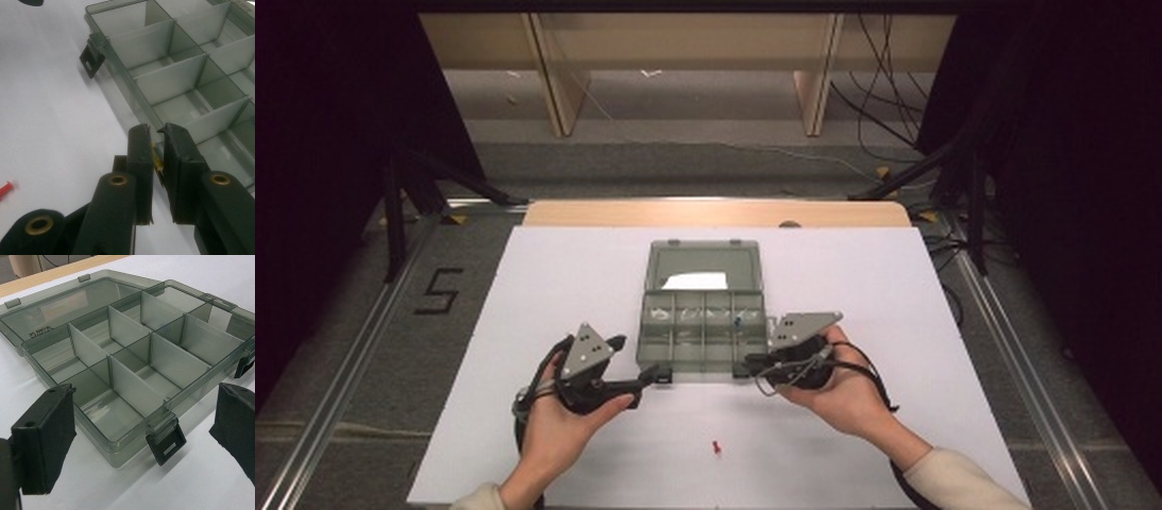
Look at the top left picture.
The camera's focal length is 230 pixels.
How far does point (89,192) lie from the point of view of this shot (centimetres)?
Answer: 16 cm.
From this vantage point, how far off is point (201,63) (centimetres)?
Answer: 18 cm.
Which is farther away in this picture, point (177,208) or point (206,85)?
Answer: Point (206,85).
